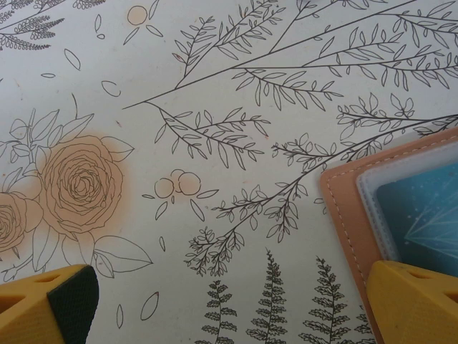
* **offset from gripper axis to the tan card holder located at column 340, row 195:** Right: 3.9 centimetres / up: 2.1 centimetres
* **alignment offset from the tool axis to the blue credit card:** Right: 6.1 centimetres / up: 2.3 centimetres
* **gripper approach offset of the blue credit card:** 0.9 centimetres
* **the tan card holder axial distance ahead of gripper:** 1.8 centimetres
